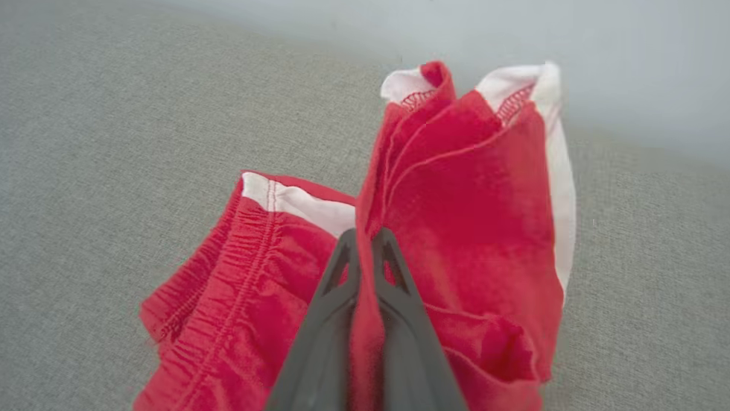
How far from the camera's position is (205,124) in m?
0.268

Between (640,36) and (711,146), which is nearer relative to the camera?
(640,36)

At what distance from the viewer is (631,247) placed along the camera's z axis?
0.217 meters

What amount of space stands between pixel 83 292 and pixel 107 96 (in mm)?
158

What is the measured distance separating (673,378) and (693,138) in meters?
0.341

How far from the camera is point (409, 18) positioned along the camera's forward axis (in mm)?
427

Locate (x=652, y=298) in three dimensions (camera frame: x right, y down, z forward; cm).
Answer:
(16.6, 5.3, 19.9)

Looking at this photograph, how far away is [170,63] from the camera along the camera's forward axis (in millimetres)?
310

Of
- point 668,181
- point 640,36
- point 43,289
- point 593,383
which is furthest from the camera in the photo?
point 640,36

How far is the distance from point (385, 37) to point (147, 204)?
0.345 m

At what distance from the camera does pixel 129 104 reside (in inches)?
10.97

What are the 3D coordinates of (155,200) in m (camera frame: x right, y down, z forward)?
(-0.131, -0.003, 0.232)

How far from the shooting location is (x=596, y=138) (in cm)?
27.8

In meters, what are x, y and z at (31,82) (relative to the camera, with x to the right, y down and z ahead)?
(-0.265, -0.098, 0.296)

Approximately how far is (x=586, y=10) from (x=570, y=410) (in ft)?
1.169

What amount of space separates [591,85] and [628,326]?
30.6 centimetres

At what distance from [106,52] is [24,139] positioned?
10.3cm

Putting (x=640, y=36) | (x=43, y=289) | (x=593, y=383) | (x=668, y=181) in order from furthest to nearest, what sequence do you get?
(x=640, y=36)
(x=668, y=181)
(x=43, y=289)
(x=593, y=383)

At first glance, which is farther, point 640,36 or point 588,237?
point 640,36

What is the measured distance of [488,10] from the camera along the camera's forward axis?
0.387 meters

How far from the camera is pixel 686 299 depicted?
0.199 meters

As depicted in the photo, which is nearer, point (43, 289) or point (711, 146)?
point (43, 289)

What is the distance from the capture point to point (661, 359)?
0.182m
